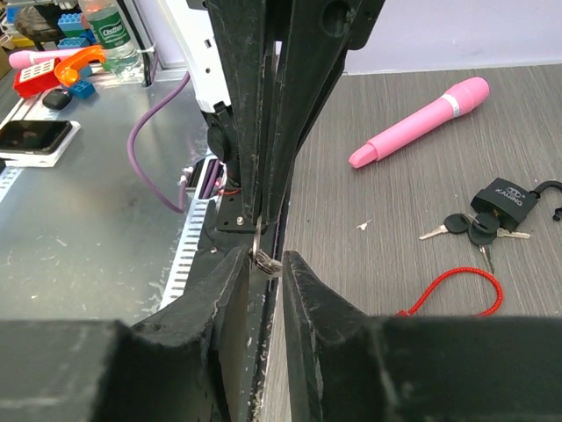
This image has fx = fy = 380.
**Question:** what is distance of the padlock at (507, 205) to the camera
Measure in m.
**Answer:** 0.445 m or so.

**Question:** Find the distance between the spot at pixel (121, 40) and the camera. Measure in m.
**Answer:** Depth: 0.718 m.

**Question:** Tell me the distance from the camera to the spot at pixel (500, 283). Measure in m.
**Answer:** Around 0.420 m.

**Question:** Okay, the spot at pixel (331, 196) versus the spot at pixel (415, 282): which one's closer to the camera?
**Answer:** The spot at pixel (415, 282), I think.

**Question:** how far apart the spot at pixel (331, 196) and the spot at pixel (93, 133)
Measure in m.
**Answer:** 0.456 m

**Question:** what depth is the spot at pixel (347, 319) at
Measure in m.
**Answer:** 0.079 m.

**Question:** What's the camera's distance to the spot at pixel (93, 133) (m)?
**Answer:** It's about 0.680 m away.

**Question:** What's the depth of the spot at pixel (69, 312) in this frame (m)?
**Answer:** Maybe 0.469 m.

